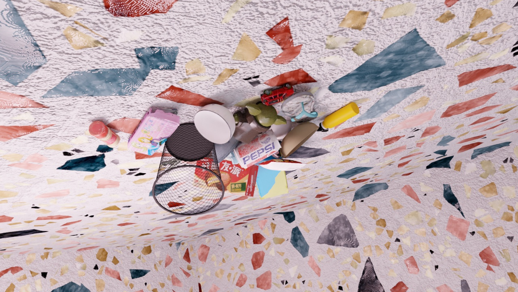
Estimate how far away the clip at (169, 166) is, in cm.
134.3
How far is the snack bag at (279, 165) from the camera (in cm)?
125.8
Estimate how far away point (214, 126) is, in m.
0.973
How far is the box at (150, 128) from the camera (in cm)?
103.5
